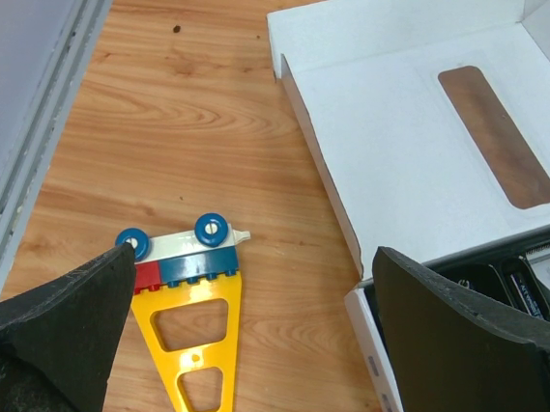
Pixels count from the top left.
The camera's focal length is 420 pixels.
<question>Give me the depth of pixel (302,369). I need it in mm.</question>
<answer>Approx. 355 millimeters.</answer>
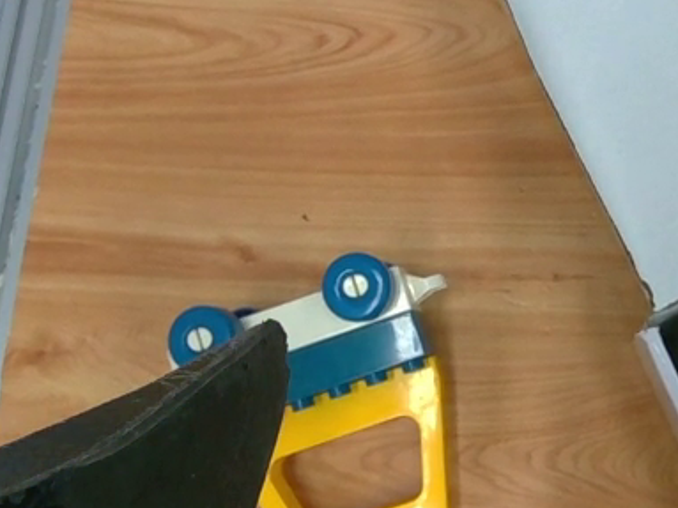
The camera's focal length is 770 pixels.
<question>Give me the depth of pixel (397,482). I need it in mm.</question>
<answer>Approx. 339 millimeters.</answer>
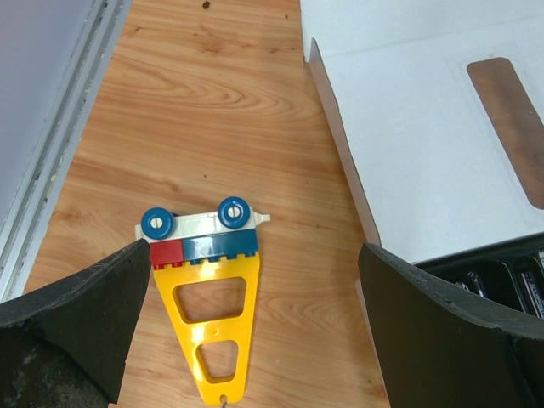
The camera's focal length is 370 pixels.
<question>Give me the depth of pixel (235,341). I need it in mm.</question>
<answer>Approx. 315 millimeters.</answer>
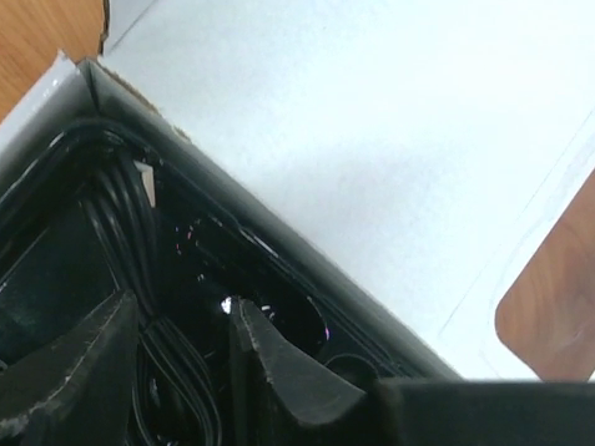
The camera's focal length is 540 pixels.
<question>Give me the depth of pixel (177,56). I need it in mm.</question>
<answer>Approx. 147 millimeters.</answer>
